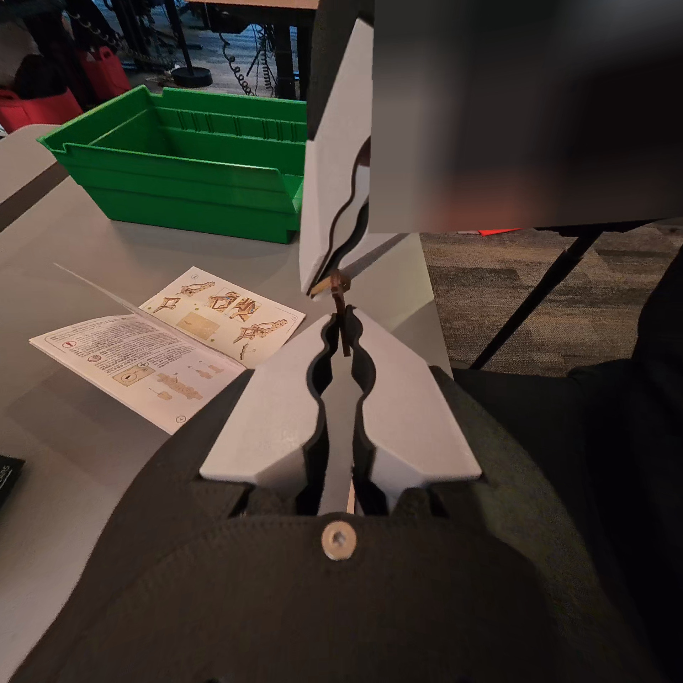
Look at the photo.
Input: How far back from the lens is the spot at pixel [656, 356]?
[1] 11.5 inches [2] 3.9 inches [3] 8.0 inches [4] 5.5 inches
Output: [3]
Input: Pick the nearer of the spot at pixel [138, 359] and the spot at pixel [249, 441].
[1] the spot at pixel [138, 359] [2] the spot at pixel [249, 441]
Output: [2]
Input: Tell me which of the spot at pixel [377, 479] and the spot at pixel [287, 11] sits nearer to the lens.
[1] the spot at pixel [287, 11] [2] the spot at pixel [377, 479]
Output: [2]
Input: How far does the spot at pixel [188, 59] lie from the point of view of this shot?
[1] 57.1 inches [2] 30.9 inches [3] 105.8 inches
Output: [3]
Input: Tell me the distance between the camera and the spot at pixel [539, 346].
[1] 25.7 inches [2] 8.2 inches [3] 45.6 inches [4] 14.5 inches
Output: [3]
